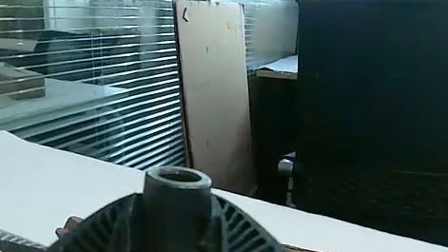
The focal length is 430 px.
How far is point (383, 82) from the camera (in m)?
0.681
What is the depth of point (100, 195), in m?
0.499
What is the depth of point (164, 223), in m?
0.117
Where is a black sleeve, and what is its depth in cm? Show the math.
Pixel: (172, 241)
Opposite edges: (142, 234), (200, 241)
Size in the image = sqrt((200 - 142)^2 + (241 - 234)^2) = 58 px
Real size: about 1.6 cm
Depth = focal length * real size / size in the image = 430 * 1.6 / 58 = 11.9 cm
